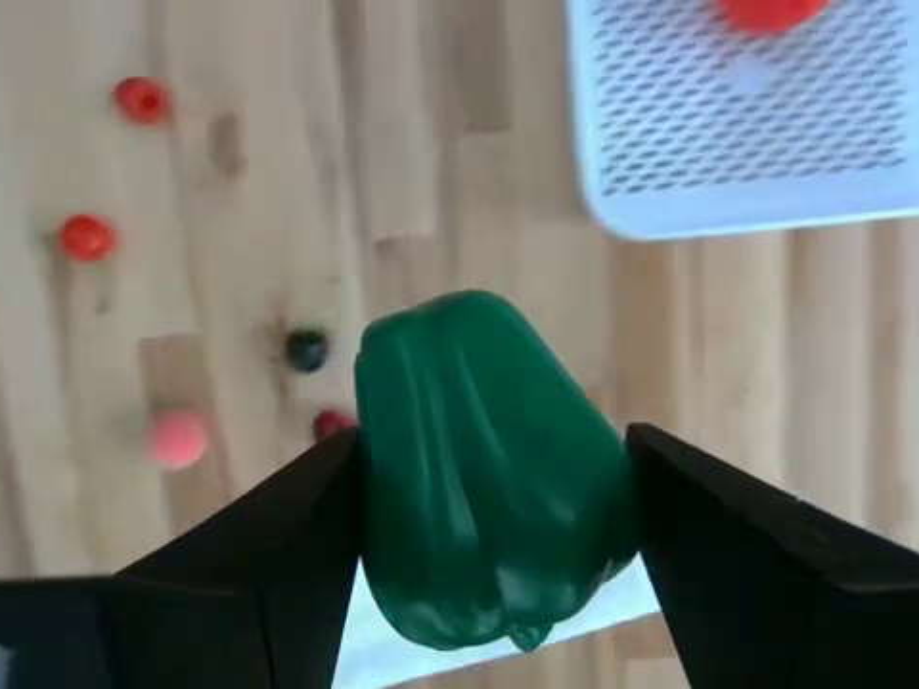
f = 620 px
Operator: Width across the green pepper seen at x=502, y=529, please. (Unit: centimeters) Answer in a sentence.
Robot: To grasp the green pepper seen at x=502, y=529, the gripper must open about 4.1 centimeters.
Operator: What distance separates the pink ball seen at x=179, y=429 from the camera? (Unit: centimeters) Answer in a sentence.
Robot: The pink ball seen at x=179, y=429 appears at a camera distance of 34.0 centimeters.
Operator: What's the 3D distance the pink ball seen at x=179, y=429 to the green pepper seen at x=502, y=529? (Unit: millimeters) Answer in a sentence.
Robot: Measured in 3D, the distance from the pink ball seen at x=179, y=429 to the green pepper seen at x=502, y=529 is 297 millimeters.
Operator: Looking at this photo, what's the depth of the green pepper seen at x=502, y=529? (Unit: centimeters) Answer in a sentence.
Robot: The range from the camera to the green pepper seen at x=502, y=529 is 8.7 centimeters.
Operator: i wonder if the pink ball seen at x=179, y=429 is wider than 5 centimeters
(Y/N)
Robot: N.
